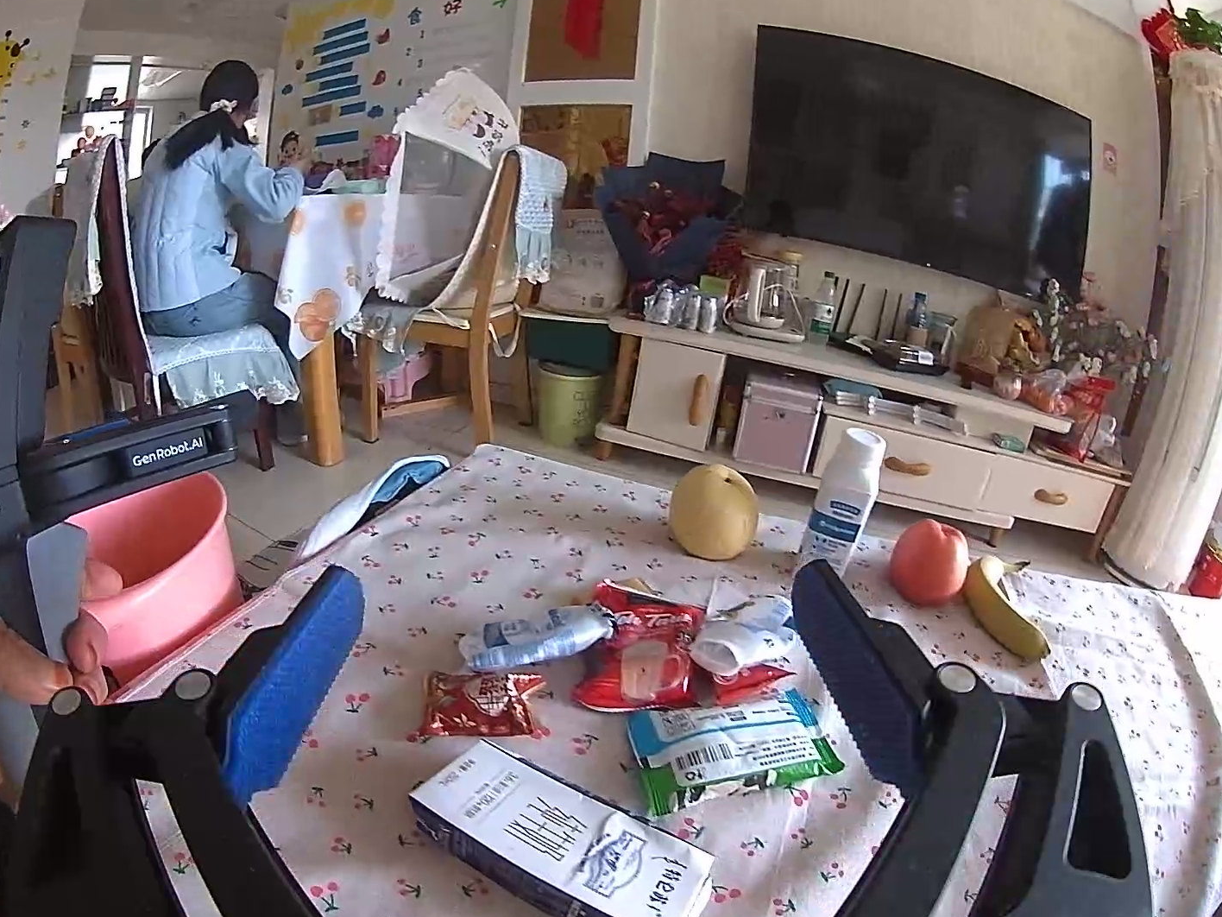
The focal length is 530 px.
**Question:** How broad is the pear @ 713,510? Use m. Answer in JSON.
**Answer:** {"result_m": 0.08}

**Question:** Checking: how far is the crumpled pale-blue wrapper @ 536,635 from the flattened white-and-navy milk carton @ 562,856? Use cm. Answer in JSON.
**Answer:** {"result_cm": 14}

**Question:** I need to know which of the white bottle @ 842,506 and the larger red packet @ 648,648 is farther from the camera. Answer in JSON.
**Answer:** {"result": "white bottle"}

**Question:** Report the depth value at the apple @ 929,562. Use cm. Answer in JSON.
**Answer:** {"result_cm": 37}

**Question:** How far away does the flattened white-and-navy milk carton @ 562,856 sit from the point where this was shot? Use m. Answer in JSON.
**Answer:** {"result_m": 0.17}

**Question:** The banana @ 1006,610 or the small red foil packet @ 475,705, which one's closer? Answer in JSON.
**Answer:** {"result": "small red foil packet"}

